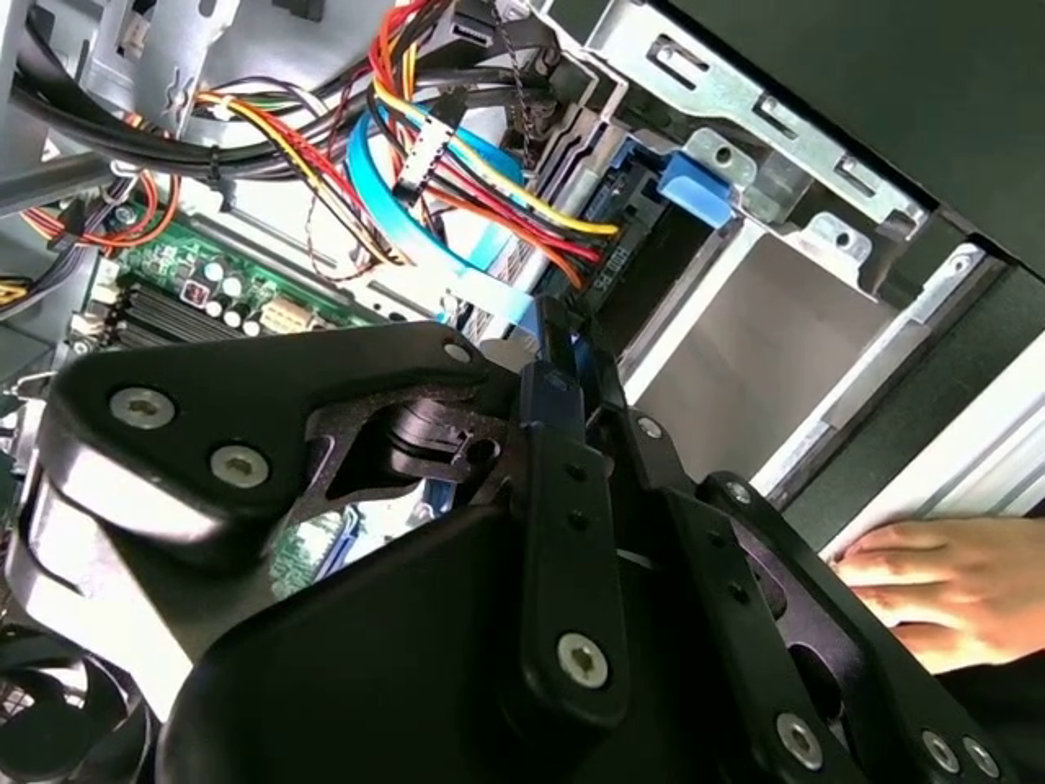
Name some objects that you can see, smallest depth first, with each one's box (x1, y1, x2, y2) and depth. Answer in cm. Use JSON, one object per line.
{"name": "blue plastic latch", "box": [658, 152, 733, 229], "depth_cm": 13.9}
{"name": "blue ribbon cable", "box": [348, 113, 532, 325], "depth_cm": 15.8}
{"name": "green circuit board", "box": [119, 222, 372, 328], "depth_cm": 28.9}
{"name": "green circuit board", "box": [269, 513, 346, 599], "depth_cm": 36.7}

